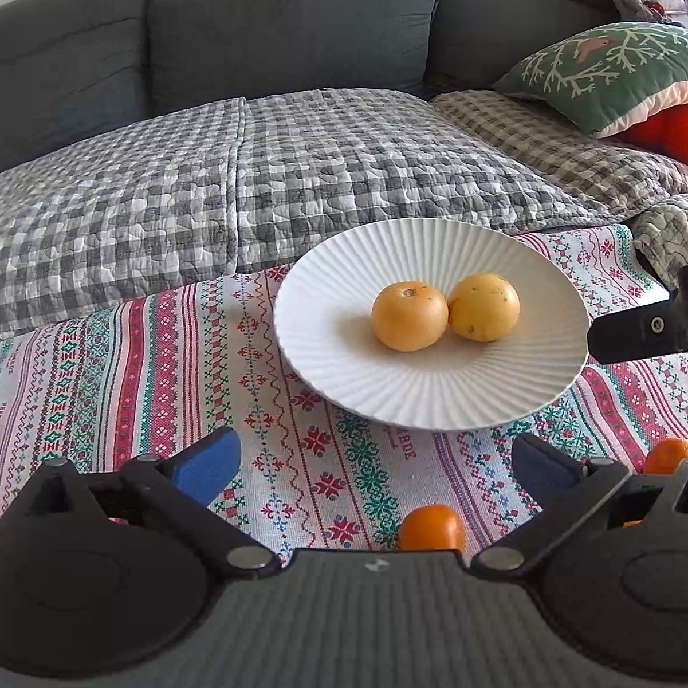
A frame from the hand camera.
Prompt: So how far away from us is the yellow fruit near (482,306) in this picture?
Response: 27.4 cm.

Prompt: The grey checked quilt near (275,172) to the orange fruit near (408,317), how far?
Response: 23.0 cm.

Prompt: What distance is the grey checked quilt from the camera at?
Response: 39.6 cm.

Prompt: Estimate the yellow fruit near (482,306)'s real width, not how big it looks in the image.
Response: 4.8 cm.

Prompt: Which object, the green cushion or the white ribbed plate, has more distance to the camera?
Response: The green cushion.

